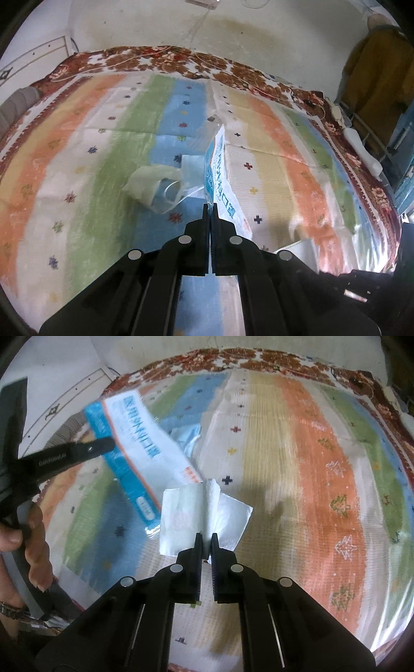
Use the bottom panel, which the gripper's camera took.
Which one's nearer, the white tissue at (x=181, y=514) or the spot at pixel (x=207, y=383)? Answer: The white tissue at (x=181, y=514).
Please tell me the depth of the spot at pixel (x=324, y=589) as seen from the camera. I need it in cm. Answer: ~12.7 centimeters.
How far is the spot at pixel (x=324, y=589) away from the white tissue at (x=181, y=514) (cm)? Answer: ~19.1 centimeters.
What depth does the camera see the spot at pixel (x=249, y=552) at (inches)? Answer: ~6.8 inches.
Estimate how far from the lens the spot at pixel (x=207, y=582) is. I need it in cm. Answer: ~16.4 centimeters.
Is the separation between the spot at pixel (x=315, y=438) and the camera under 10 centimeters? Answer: No.
